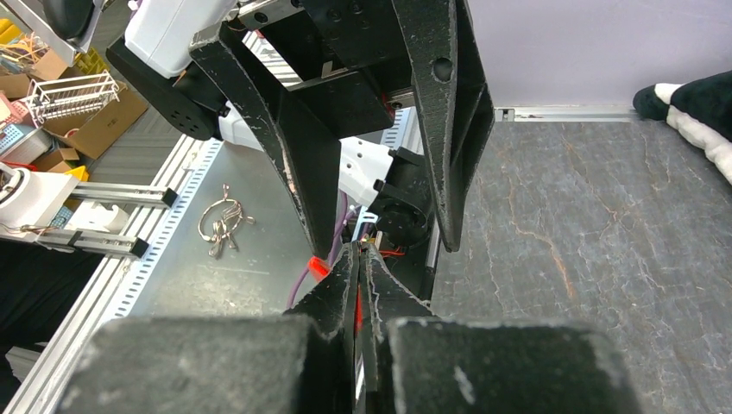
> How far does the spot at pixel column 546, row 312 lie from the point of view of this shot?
It's roughly 44.2 cm from the lens.
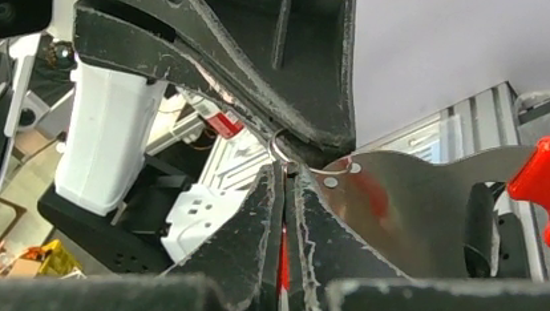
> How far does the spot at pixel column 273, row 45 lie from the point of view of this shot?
It's roughly 19.0 cm from the lens.
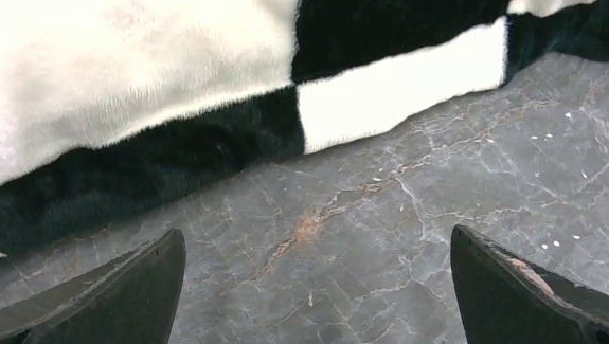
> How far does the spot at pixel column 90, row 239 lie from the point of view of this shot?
It's roughly 22.7 cm from the lens.
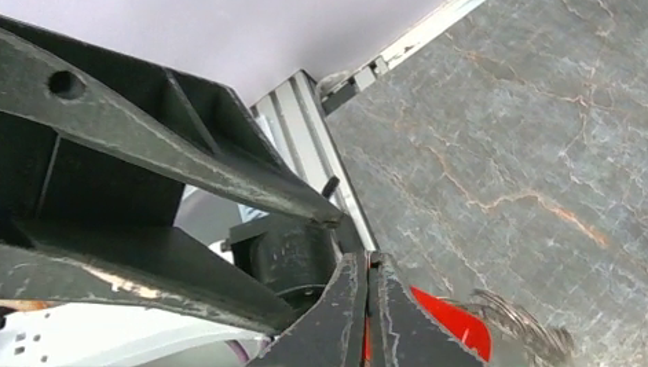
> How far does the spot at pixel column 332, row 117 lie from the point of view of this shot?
It's roughly 65.3 cm from the lens.
